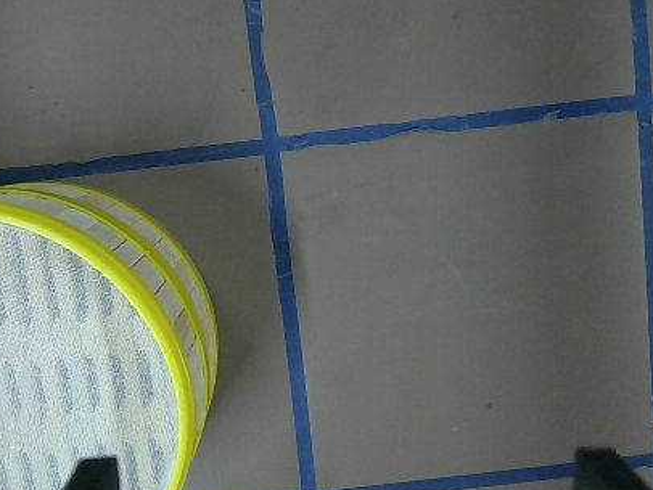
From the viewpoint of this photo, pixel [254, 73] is 463 mm away.
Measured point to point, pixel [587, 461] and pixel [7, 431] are 347 mm apart.
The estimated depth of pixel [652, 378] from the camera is 514 mm.
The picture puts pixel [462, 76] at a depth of 471 mm.
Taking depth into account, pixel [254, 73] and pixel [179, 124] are 58 mm apart.
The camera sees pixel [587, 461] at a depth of 145 mm.
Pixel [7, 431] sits 405 mm from the camera.
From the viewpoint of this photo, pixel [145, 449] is 409 mm away.
